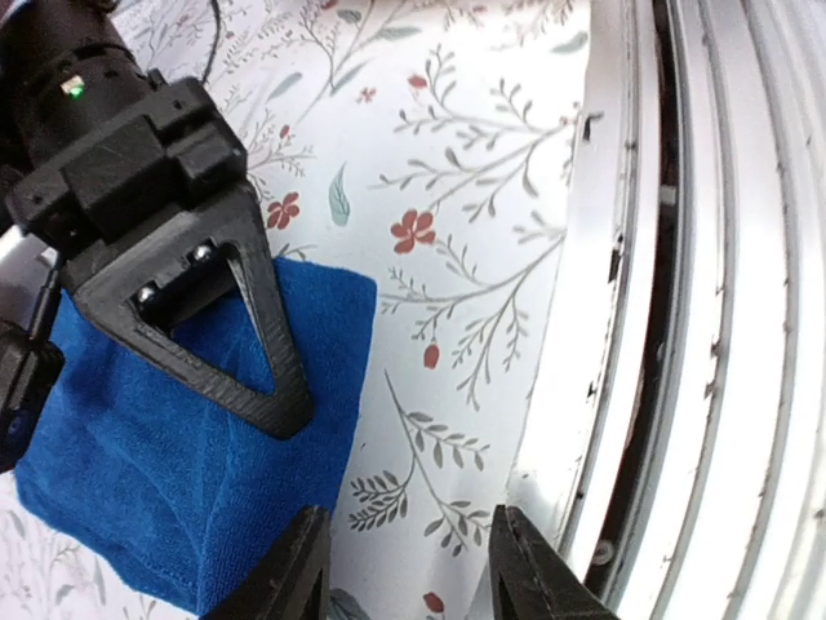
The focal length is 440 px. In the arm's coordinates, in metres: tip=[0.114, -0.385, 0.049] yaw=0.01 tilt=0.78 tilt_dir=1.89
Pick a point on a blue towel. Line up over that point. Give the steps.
Blue towel: pixel (138, 468)
Where the gripper would land: (451, 498)
Error right in the image ~ -0.129 m
Error up in the image ~ -0.001 m
Image right, in the arm's axes = (cos(yaw), sin(yaw)) = (cos(0.01), sin(0.01)) = (1.000, 0.010)
Image up, in the arm's axes = (-sin(yaw), cos(yaw)) = (-0.010, 1.000)
Move = error right * image right + error up * image up = -0.129 * (1.000, 0.010) + (-0.001) * (-0.010, 1.000) = (-0.129, -0.002) m
Goal = tip + move = (0.114, -0.385) + (-0.129, -0.002) = (-0.015, -0.387) m
Length of the move = sqrt((-0.129)**2 + (-0.002)**2) = 0.129 m
Lined up to begin with (within 0.02 m)? 0.129 >= 0.02, so no
